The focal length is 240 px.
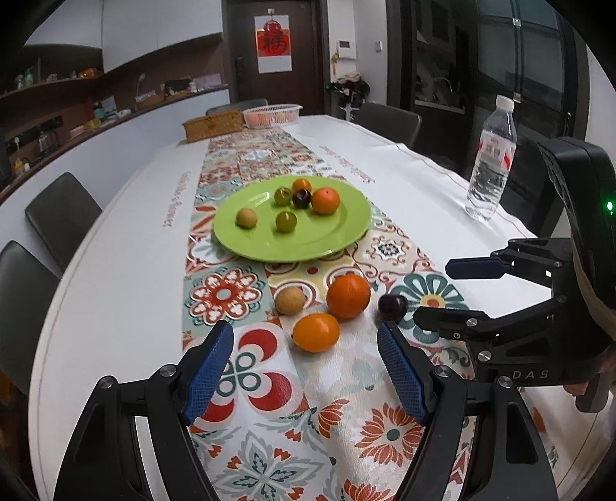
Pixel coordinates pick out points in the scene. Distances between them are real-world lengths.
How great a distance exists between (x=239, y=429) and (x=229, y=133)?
3.347 ft

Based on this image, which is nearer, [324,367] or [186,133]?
[324,367]

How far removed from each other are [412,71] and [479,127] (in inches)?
32.55

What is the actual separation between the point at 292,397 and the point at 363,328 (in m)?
0.087

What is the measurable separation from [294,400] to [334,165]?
463 mm

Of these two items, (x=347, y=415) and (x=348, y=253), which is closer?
(x=347, y=415)

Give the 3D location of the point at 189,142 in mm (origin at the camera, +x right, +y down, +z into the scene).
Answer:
(-493, -512, 832)

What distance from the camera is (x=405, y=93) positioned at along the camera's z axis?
4.801 ft

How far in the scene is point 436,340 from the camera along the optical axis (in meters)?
0.185

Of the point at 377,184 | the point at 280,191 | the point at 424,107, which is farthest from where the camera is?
the point at 424,107

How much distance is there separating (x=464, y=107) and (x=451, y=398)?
11.467 ft

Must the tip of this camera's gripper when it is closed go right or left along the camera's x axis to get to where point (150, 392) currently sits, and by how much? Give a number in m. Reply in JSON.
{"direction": "left", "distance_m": 0.052}

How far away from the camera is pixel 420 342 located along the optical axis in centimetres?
18.7

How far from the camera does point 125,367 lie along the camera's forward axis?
6.69 inches

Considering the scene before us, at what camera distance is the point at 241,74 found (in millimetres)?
1666

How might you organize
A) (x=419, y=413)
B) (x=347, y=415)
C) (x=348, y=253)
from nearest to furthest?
(x=419, y=413)
(x=347, y=415)
(x=348, y=253)

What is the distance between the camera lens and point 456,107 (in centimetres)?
210.2

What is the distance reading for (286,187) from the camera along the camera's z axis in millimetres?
348

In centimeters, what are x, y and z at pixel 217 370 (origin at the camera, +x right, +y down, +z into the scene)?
(-3.9, 4.8, 9.2)

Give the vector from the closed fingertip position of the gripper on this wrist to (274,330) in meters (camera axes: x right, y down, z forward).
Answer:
(-0.027, 0.027, 0.076)

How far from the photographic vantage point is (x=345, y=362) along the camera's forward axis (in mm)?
180

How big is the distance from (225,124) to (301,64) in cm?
168.4

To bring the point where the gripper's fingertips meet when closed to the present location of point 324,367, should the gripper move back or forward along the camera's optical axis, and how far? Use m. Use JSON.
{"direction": "forward", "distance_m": 0.048}

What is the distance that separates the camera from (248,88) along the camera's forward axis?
1.783 m

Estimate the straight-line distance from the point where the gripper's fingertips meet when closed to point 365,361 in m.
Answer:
0.085

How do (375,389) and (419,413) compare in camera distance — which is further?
(375,389)

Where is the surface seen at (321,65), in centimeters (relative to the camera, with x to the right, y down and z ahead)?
(15.9, -191.2, 171.5)
